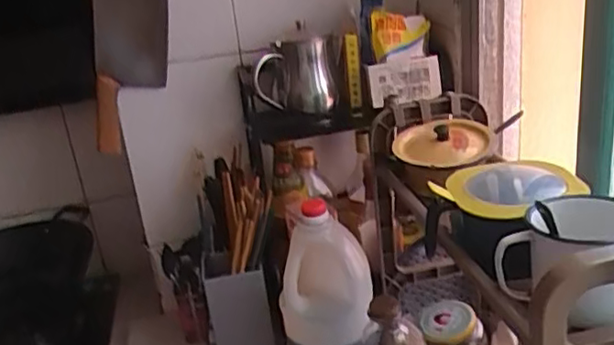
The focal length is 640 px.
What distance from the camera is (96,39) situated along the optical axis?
0.94 meters

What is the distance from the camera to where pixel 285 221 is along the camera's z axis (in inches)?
39.29

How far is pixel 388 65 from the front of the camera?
0.87 meters

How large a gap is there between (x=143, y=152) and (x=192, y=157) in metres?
0.10

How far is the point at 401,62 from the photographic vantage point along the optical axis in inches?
33.56

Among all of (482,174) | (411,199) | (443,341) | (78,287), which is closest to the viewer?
(482,174)

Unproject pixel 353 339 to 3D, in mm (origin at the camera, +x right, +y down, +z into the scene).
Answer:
(57, 206, 792)

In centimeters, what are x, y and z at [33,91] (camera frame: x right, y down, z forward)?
(-42.3, -12.6, 99.2)

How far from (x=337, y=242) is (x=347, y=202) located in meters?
0.25

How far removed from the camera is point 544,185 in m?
0.59

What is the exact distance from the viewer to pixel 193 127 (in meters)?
1.04

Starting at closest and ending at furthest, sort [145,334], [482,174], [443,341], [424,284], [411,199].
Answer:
[482,174] → [411,199] → [443,341] → [424,284] → [145,334]

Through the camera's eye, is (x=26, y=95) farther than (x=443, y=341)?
Yes

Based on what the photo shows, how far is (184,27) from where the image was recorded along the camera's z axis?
98.4 cm

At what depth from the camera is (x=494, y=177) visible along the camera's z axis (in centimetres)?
58.3

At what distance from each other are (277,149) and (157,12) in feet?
0.88

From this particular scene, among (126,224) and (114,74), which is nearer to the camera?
(114,74)

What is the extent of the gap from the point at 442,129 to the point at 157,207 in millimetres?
566

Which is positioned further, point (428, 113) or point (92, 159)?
point (92, 159)

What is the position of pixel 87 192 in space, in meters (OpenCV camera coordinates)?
(-0.444, 0.041, 1.298)

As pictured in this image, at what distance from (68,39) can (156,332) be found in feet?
1.63

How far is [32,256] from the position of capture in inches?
48.28

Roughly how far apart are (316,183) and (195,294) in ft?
0.87
